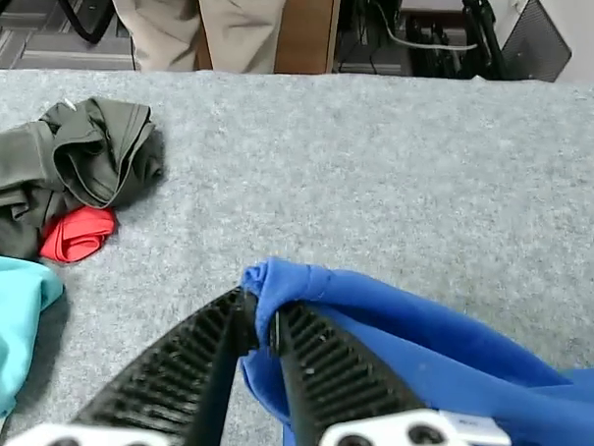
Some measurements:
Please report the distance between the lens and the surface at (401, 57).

152.3 cm.

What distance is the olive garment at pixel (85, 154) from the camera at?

44.1 cm.

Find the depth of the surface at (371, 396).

8.9 cm.

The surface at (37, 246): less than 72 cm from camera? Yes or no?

Yes.

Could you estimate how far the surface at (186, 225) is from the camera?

46.9 cm.

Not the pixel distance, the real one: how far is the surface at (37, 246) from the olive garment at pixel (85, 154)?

10.1 cm.

